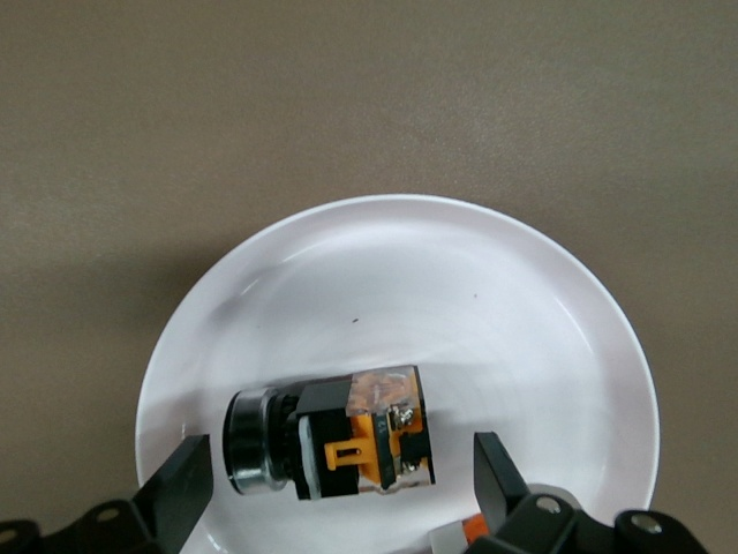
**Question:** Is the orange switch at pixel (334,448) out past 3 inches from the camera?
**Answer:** yes

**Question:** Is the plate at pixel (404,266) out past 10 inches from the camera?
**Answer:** no

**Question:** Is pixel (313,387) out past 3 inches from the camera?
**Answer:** yes

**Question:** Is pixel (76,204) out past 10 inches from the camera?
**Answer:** no

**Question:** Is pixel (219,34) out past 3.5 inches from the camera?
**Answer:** yes

